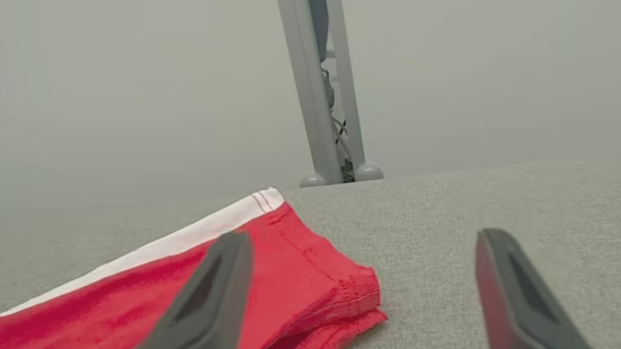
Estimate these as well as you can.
what is distance of the spot at (16, 45) to the camera
Round it.
71 cm
I need to know which is nearer the camera, the spot at (559, 89) or the spot at (322, 340).
the spot at (322, 340)
Who's closer to the camera, the spot at (151, 48) or the spot at (85, 302)?
the spot at (85, 302)
